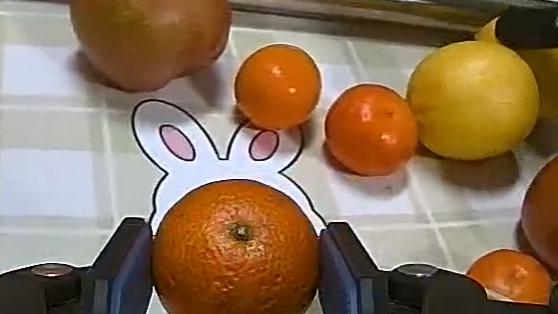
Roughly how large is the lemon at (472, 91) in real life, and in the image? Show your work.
Physical span: about 5.3 cm
Edge pixels: (458, 42), (491, 156)
Apparent span = sqrt((491 - 458)^2 + (156 - 42)^2) = 119 px
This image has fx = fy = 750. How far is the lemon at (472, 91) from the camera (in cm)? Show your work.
Depth = focal length * physical span / apparent span = 750 * 5.3 / 119 = 33.4 cm
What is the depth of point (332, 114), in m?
0.31
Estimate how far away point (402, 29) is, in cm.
40.9
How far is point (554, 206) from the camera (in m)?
0.28
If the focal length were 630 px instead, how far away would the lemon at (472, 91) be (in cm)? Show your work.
Depth = focal length * physical span / apparent span = 630 * 5.3 / 119 = 28.1 cm
